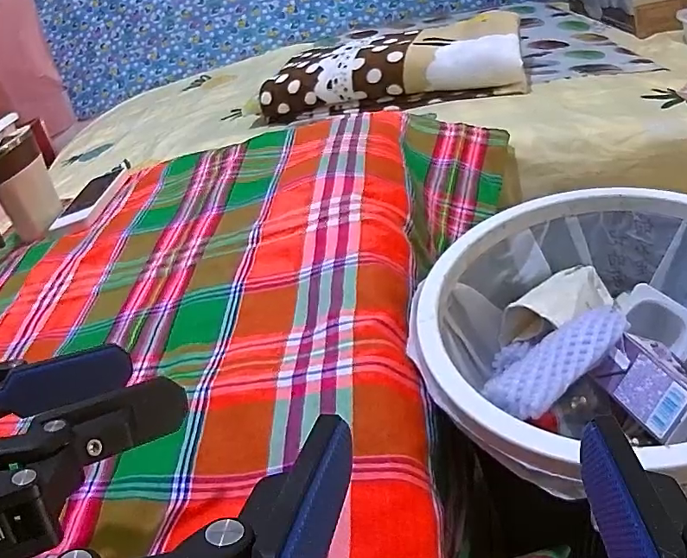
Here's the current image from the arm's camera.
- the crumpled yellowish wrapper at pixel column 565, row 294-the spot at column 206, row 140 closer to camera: crumpled yellowish wrapper at pixel column 565, row 294
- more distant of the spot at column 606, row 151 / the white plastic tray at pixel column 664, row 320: spot at column 606, row 151
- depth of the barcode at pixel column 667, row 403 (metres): 0.250
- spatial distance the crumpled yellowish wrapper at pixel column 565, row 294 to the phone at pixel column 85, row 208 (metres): 0.557
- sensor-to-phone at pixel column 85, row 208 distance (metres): 0.610
